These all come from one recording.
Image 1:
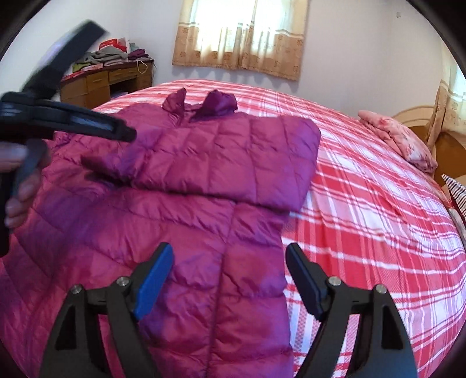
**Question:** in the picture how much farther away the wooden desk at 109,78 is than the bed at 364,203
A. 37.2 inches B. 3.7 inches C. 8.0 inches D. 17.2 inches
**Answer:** A

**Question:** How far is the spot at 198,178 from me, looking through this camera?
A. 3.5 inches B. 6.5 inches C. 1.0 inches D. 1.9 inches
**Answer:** B

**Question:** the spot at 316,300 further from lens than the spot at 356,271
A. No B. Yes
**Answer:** A

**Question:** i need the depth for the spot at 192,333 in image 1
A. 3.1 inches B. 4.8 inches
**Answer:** A

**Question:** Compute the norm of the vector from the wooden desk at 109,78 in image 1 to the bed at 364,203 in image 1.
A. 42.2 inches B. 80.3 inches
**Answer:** B

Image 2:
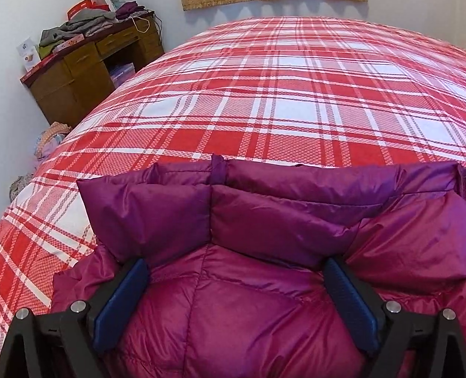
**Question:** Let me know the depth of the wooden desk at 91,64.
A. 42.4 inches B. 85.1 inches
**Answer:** A

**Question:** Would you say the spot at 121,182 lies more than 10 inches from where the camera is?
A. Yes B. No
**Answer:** B

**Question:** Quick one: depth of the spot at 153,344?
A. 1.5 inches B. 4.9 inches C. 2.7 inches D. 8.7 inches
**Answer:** C

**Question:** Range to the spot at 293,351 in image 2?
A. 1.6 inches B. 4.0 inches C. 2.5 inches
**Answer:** C

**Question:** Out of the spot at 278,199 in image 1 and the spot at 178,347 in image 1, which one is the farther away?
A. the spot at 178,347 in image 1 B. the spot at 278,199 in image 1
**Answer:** B

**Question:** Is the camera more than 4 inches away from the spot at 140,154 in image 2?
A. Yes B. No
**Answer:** A

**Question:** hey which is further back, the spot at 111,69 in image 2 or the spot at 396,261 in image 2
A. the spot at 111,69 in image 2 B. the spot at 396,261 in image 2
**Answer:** A

